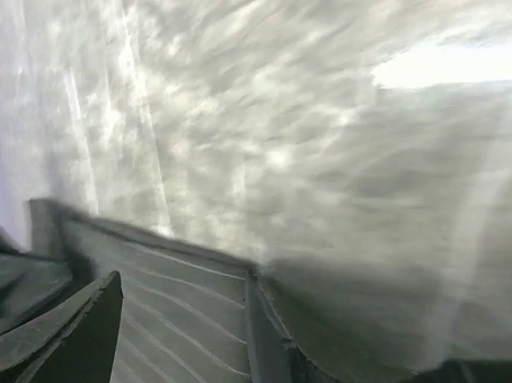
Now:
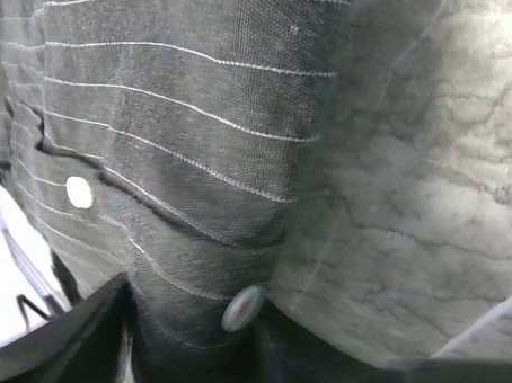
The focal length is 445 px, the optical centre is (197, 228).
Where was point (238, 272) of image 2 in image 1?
moved
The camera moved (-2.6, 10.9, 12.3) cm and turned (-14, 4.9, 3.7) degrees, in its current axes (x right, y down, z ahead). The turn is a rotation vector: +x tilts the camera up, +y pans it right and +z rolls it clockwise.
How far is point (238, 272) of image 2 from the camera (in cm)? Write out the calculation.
In image 1: it moved, so can't triangulate
Depth by eye ≈ 10.9 cm
